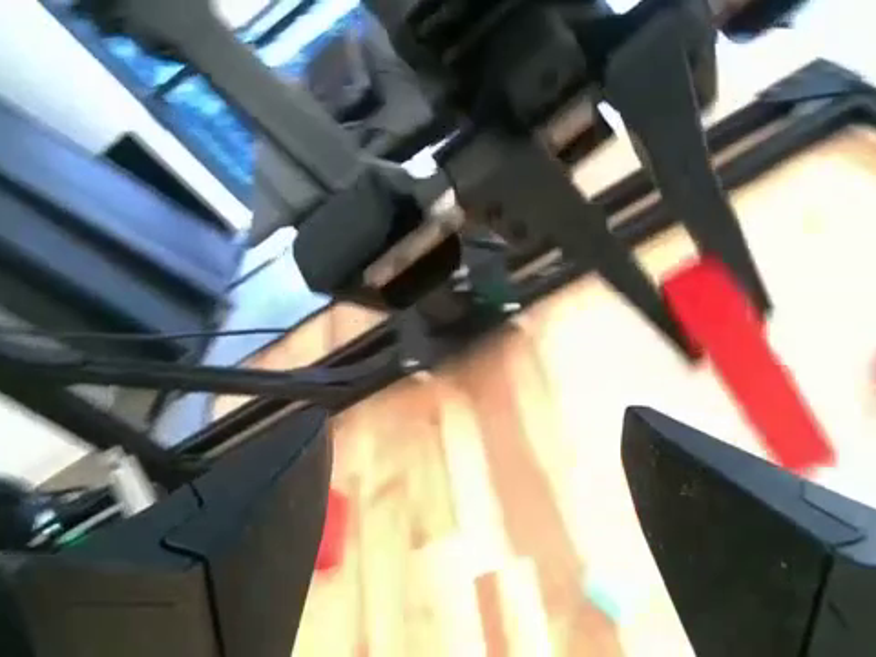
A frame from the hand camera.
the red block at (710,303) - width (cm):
1.4
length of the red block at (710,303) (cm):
6.6
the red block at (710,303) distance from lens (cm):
15.6
